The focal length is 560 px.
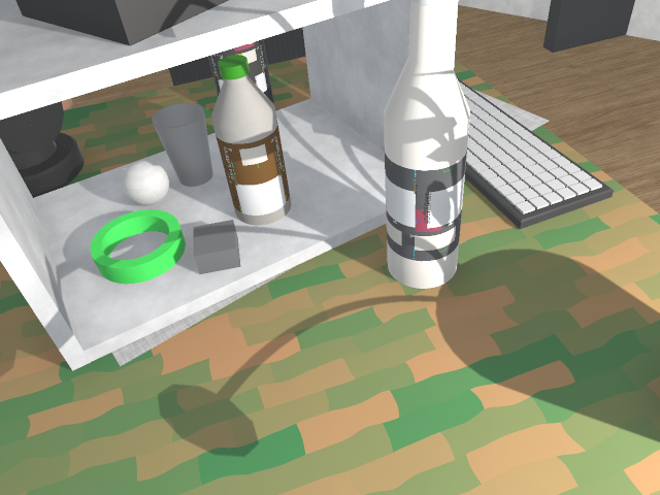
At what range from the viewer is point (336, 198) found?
695 mm

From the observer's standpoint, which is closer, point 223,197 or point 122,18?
point 122,18

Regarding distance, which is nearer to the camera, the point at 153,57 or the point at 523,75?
the point at 153,57

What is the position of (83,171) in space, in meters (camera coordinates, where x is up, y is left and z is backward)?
(0.112, 0.365, -0.829)

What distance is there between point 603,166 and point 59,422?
1.99 meters

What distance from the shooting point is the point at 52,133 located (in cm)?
77.2

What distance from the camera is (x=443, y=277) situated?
0.59 metres

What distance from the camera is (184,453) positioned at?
1.563 ft

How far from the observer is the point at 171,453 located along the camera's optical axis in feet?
1.57

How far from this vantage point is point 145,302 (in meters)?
0.59

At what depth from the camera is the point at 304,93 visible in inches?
37.58

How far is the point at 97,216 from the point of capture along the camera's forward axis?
0.71 metres

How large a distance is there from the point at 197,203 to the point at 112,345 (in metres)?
0.22

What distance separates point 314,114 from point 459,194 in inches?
15.42

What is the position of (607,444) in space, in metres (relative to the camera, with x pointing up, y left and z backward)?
(-0.158, -0.223, -0.449)

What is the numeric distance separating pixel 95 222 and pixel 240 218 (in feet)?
0.62

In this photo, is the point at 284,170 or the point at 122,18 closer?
the point at 122,18
